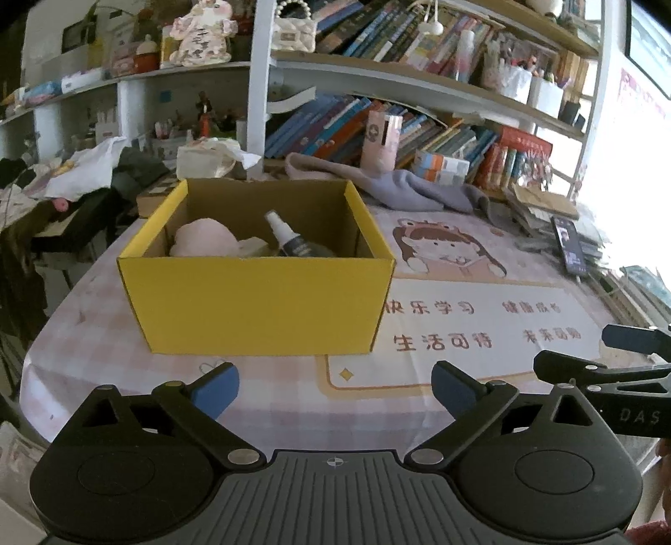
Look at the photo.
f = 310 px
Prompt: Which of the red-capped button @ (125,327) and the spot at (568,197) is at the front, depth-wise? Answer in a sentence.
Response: No red-capped button in view, so I can't say.

Prompt: Is a pink plush toy in the frame? Reply YES or NO.
Response: YES.

Prompt: Less than 2000 mm between the lens and the spot at (357,123)? Reply YES or NO.
Response: YES.

Prompt: Range to the yellow cardboard box @ (260,306) in mm? Answer in a sentence.
Response: The camera depth at the yellow cardboard box @ (260,306) is 271 mm.

Prompt: Find a dark spray bottle. Give the pixel, then the depth in mm.
Response: (289,241), 378 mm

